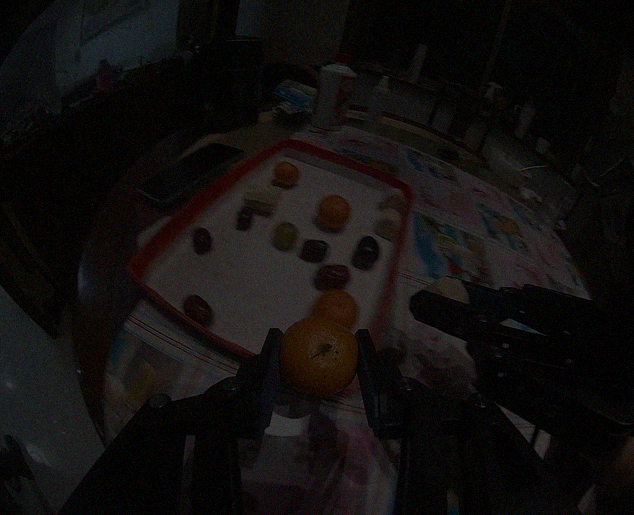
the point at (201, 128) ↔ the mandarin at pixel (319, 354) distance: 63.8 cm
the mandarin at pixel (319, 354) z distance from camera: 9.2 cm
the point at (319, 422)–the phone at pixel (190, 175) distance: 31.9 cm
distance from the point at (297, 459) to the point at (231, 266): 16.5 cm
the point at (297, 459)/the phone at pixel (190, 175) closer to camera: the point at (297, 459)
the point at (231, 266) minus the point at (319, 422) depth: 7.1 cm
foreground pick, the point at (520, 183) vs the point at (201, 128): the point at (201, 128)
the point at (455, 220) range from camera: 35.3 cm
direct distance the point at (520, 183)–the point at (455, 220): 56.9 cm
